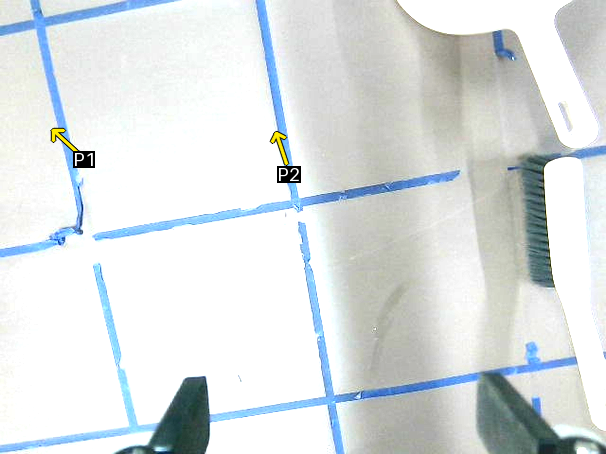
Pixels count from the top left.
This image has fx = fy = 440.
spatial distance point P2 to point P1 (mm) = 251
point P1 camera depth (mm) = 489
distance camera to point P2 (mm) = 487
